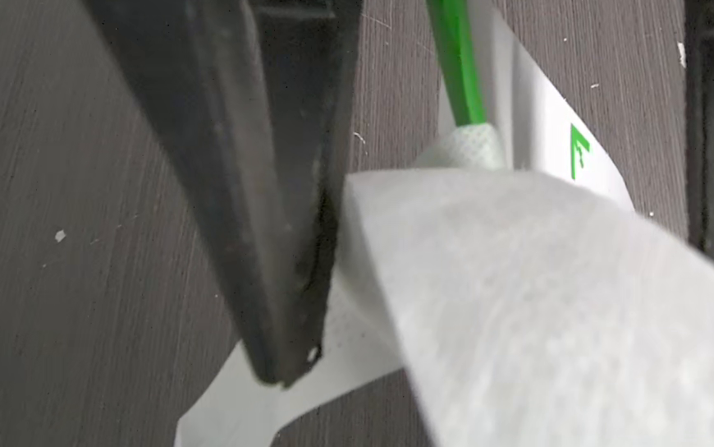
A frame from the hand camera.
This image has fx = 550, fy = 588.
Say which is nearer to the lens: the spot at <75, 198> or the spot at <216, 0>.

The spot at <216, 0>.

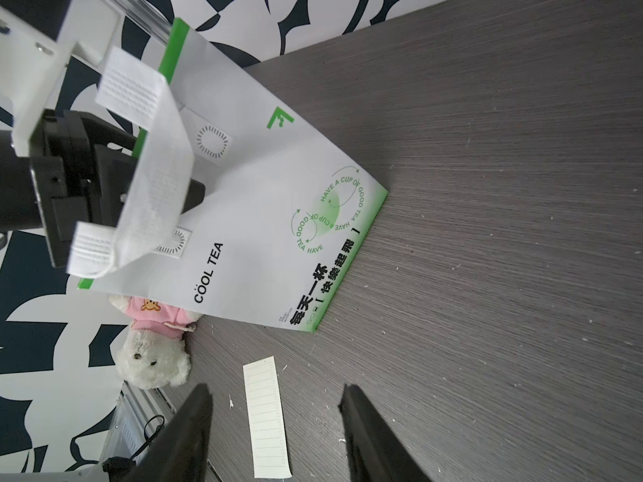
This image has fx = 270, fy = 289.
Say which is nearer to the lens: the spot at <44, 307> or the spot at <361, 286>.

The spot at <361, 286>.

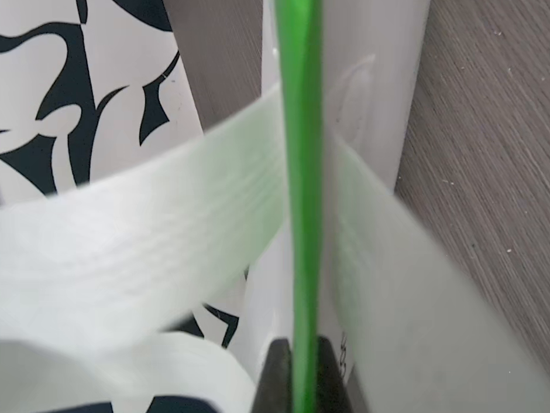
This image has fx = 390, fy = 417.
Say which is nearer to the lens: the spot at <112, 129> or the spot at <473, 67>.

The spot at <473, 67>.

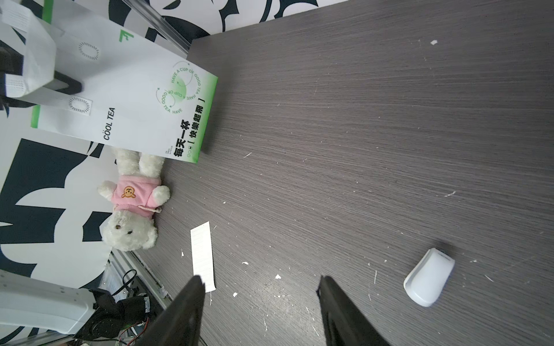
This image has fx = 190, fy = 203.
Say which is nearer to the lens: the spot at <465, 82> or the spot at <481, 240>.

The spot at <481, 240>.

